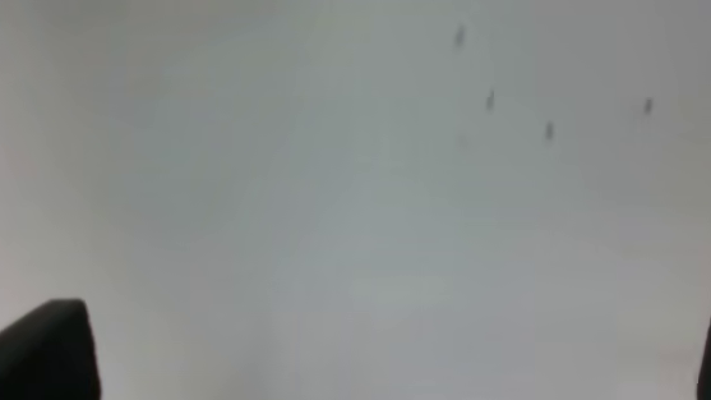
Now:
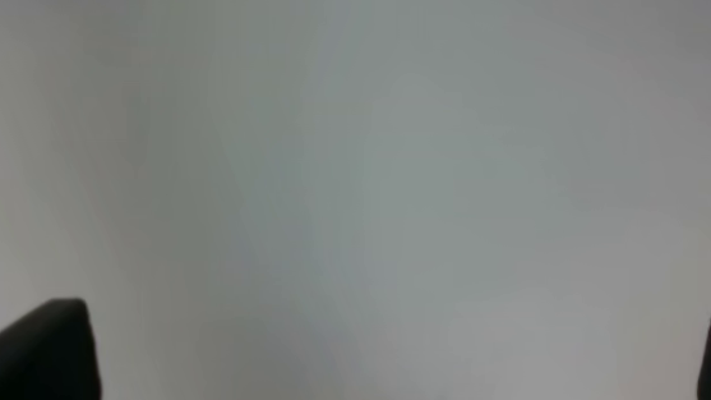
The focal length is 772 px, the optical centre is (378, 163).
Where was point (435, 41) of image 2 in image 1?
[452, 257]
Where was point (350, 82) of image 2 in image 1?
[367, 305]
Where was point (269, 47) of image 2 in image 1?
[279, 276]
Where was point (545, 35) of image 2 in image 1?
[576, 242]
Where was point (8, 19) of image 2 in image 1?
[29, 269]
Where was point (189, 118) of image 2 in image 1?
[213, 351]
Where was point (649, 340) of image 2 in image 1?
out of view
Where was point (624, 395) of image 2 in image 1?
out of view
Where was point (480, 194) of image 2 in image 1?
out of view
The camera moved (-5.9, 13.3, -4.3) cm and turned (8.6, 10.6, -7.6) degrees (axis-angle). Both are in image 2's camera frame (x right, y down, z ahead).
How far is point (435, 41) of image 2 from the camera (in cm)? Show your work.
Match in image 1: (452, 257)
Lens distortion: small
With the camera's turn undone = (452, 257) rotated by (-8.6, -10.6, 7.6) degrees = (288, 378)
Shift in y = 378 - 41 = 337 px
Pixels from centre = 378 - 163 = 215 px
Depth = (focal length * move down - pixels from centre * move ahead) / shift = (772 * 13.3 - 215 * (-4.3)) / 337 = (10267.6 - (-924.5)) / 337 = 11192.1 / 337 = 33.2 cm
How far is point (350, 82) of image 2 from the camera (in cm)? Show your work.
Match in image 1: (367, 305)
Lens distortion: small
With the camera's turn undone = (367, 305) rotated by (-8.6, -10.6, 7.6) degrees = (191, 421)
Shift in y = 421 - 82 = 339 px
Pixels from centre = 421 - 163 = 258 px
Depth = (focal length * move down - pixels from centre * move ahead) / shift = (772 * 13.3 - 258 * (-4.3)) / 339 = (10267.6 - (-1109.4)) / 339 = 11377 / 339 = 33.6 cm
